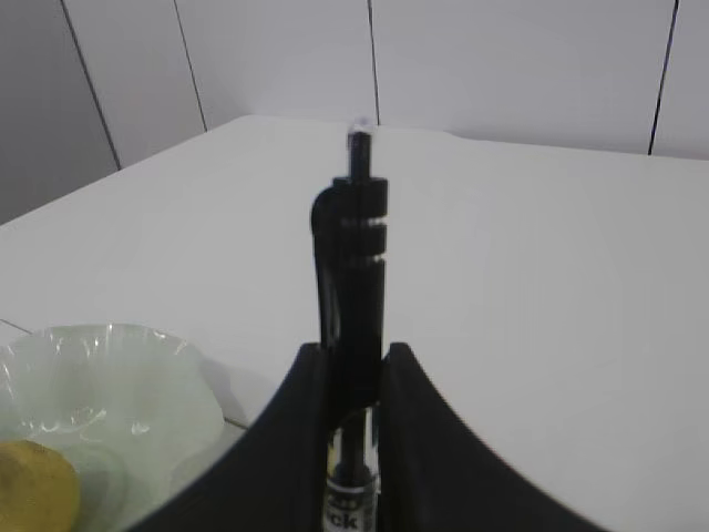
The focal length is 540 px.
**Question:** From where the camera stands, is the pen at (351,221) or the plate at (101,384) closer?
A) the plate B) the pen
**Answer:** B)

**Question:** What distance separates the point at (581,351) from the camera?
A) 39.8 centimeters B) 23.3 centimeters
**Answer:** A)

**Question:** Give the depth of the point at (534,314) relative to the camera.
A) 174.7 centimeters B) 44.0 centimeters C) 87.7 centimeters
**Answer:** B)

**Question:** How far into the scene is the point at (393,315), counting from the camera?
A) 7.1 centimeters B) 13.3 centimeters C) 24.6 centimeters D) 45.7 centimeters
**Answer:** D)

**Question:** the point at (51,164) vs the point at (240,182), which is further away
A) the point at (51,164) B) the point at (240,182)
**Answer:** A)

